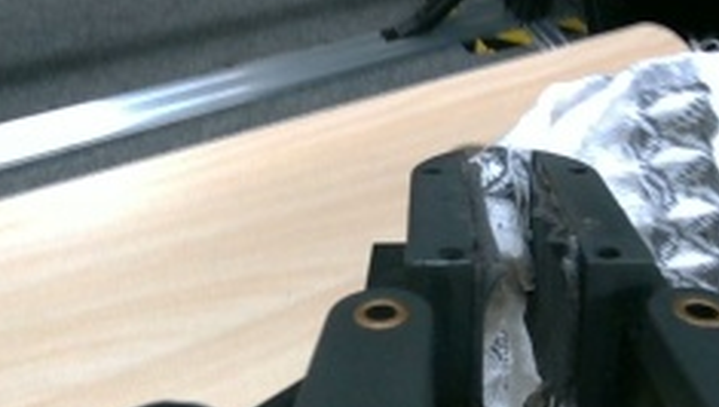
distance from camera to the surface at 426,344, in inches? Return JSON. Answer: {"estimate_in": 2.6}
What is the depth value of the surface at 616,310, in inches? Return JSON. Answer: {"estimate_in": 2.8}
Going by depth from the camera, is the surface at 197,38 the nearer one relative to the surface at 374,160? Return JSON. Answer: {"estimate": false}
Which is at less depth: the surface at 677,93 or the surface at 178,62? Return JSON. Answer: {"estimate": "surface at 677,93"}
how far between the surface at 29,35 and the surface at 426,344
In inches, please. Return JSON. Answer: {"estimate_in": 54.7}
Estimate how far from the lens the surface at 29,35 is. In inches, please. Return JSON. Answer: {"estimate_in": 50.2}
